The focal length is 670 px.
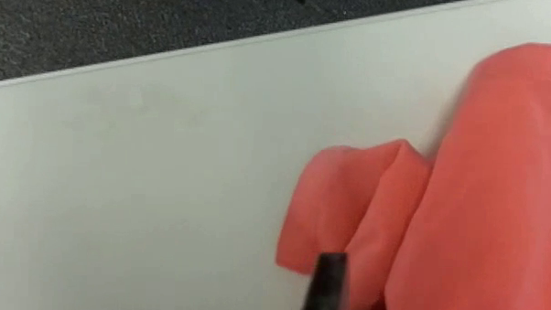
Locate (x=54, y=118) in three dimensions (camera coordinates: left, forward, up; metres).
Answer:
(0.119, 0.400, 0.020)

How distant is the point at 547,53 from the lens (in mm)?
334

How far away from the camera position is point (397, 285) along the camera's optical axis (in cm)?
32.9

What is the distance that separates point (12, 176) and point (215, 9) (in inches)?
31.81

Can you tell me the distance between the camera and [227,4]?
46.09 inches

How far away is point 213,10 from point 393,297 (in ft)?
3.013

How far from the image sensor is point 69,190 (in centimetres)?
40.9

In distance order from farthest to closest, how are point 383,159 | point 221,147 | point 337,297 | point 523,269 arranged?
point 221,147, point 383,159, point 523,269, point 337,297

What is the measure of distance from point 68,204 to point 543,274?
269 millimetres

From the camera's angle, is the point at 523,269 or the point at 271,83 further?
the point at 271,83

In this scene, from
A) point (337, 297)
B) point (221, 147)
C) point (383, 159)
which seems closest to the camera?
point (337, 297)

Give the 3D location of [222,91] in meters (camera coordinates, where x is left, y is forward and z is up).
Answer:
(0.027, 0.381, 0.034)

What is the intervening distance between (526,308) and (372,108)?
0.135 metres

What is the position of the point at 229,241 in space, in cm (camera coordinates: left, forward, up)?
(2.6, 40.0, -5.1)

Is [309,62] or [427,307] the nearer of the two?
[427,307]

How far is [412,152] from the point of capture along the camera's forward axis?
1.116ft

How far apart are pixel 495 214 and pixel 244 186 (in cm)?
14.4

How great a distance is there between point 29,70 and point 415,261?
42.34 inches

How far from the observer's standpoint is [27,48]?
4.127ft

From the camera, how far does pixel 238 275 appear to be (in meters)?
0.403

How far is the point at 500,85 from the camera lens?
1.086 ft

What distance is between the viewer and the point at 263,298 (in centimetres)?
40.4

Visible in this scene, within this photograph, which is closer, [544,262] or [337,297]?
[337,297]
